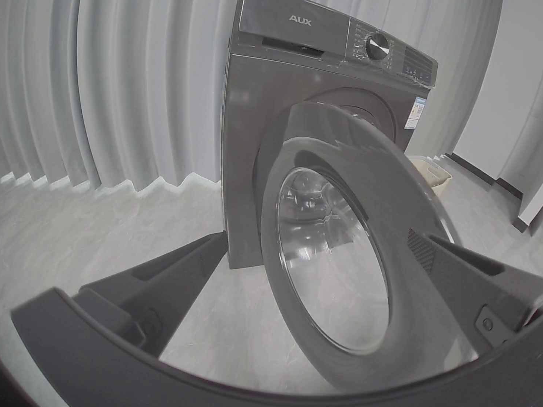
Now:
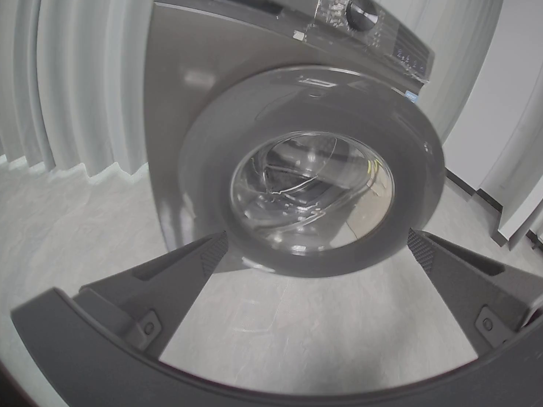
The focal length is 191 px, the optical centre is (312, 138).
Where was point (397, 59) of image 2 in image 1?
[406, 74]
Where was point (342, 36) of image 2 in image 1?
[364, 65]
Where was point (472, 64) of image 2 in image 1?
[480, 56]
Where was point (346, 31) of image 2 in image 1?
[367, 61]
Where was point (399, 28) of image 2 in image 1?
[406, 49]
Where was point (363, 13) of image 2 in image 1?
[378, 46]
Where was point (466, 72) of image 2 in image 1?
[475, 64]
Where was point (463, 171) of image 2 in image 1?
[482, 162]
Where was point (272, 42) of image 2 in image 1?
[316, 76]
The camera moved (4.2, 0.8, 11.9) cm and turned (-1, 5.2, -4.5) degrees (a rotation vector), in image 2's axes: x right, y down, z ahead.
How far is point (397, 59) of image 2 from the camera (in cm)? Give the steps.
Match in image 1: (406, 74)
Lens distortion: too large to triangulate
Depth by eye ≈ 36.7 cm
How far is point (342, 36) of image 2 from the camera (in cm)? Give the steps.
Match in image 1: (364, 65)
Lens distortion: too large to triangulate
Depth by eye ≈ 29.5 cm
